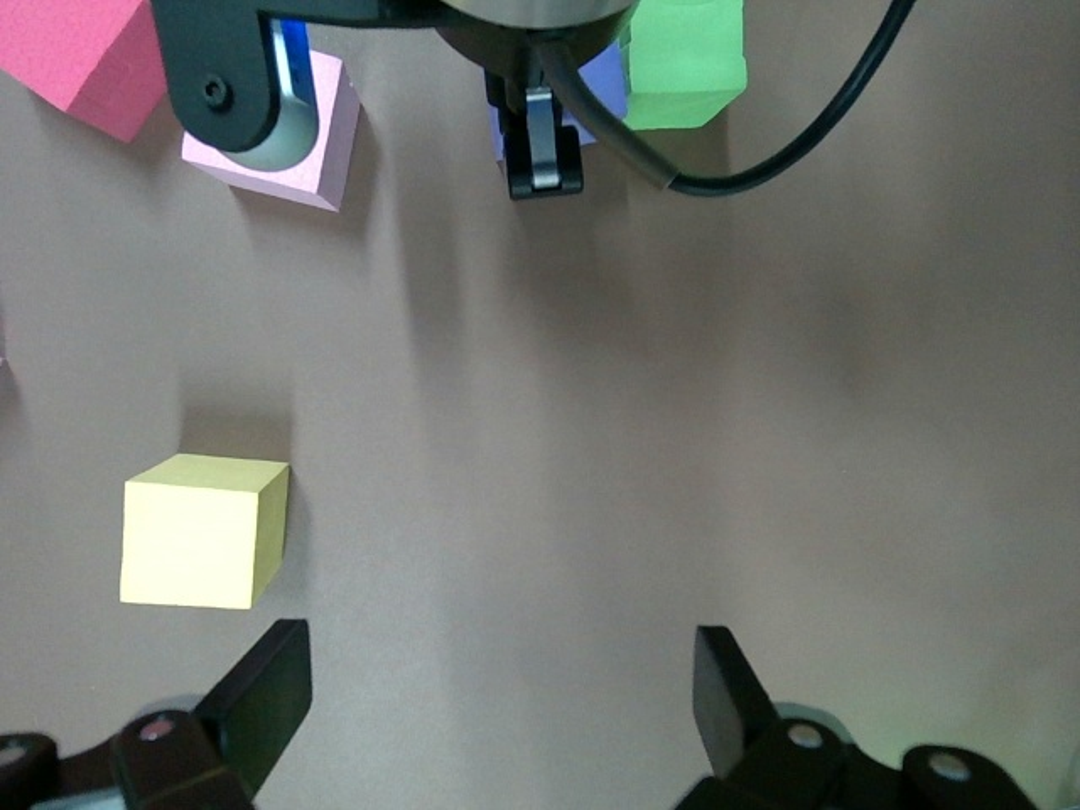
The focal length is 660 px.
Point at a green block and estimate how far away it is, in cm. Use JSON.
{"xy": [685, 61], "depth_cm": 31.4}
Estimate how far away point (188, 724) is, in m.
0.106
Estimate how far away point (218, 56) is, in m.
0.141
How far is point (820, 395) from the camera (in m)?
0.417
